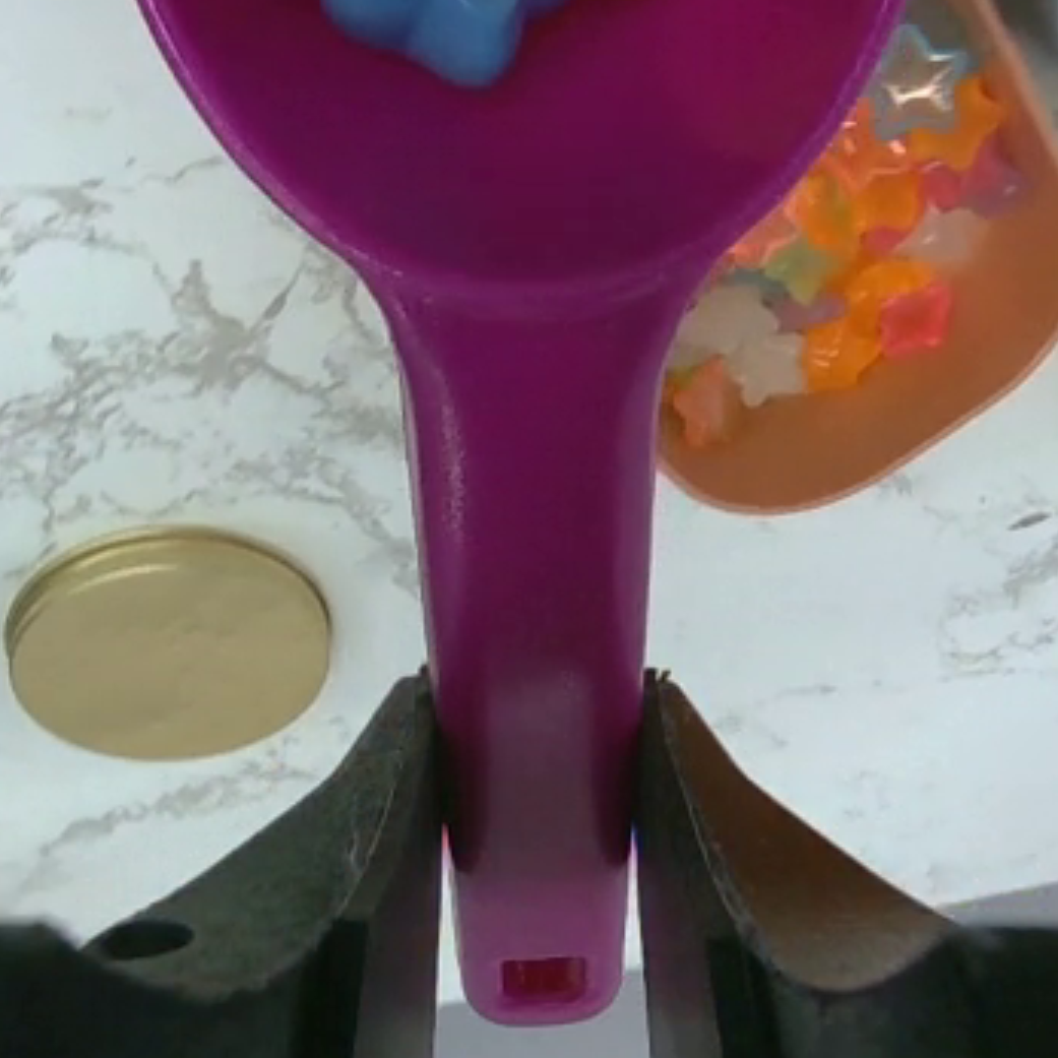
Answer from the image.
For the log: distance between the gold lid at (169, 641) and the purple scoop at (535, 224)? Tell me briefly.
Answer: About 25 cm, straight-line.
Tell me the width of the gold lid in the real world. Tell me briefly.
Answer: About 8 cm across.
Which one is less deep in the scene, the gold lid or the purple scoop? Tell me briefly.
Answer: The purple scoop is closer.
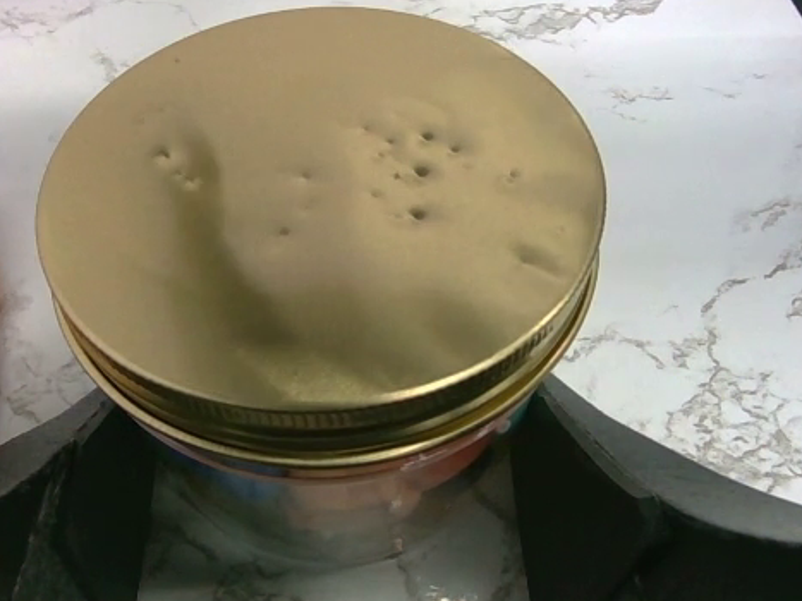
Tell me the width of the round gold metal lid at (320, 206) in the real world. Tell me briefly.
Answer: About 8 cm across.
